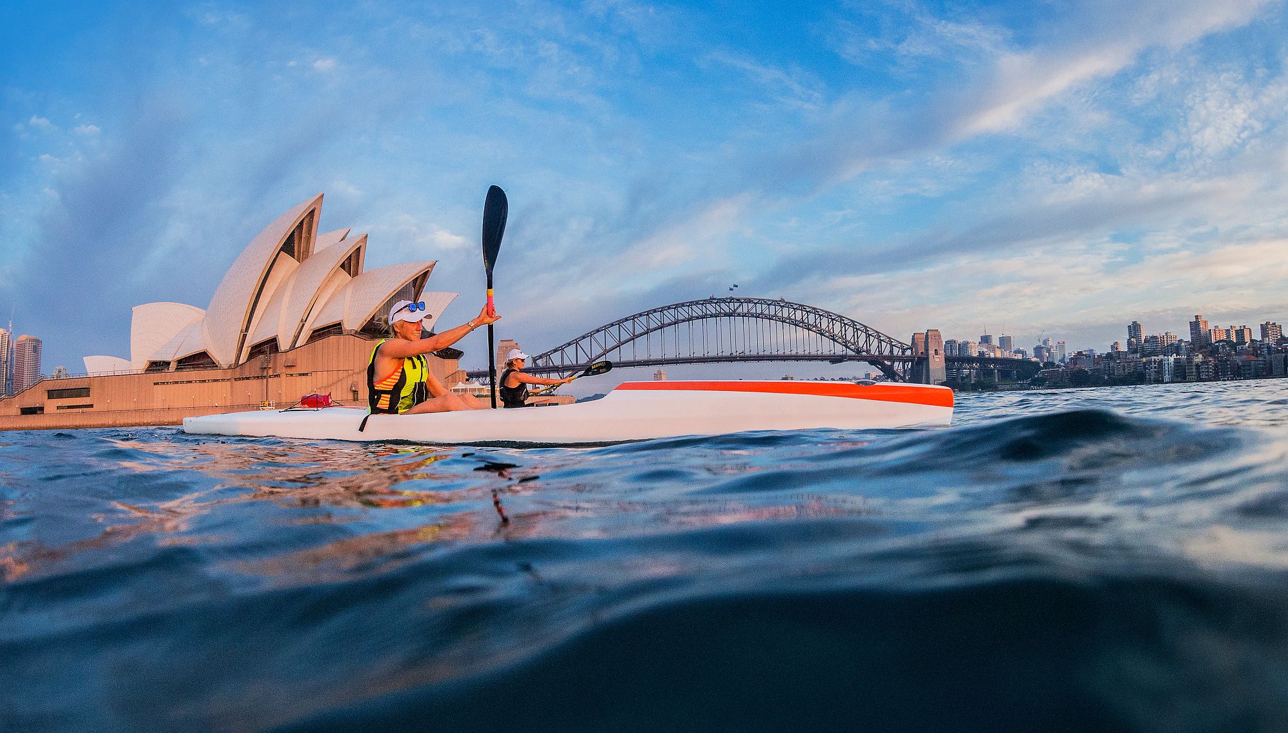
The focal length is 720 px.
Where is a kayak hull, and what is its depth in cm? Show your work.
Pixel: (621, 412)
Endpoints: (183, 428), (951, 402)
Span in the image = √((951 - 183)² + (428 - 402)²) = 768 px
True span ≈ 509.7 cm
Depth = focal length × true span / span in the image = 720 × 509.7 / 768 = 477.8 cm
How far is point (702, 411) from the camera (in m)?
4.618
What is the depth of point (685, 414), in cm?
462.1
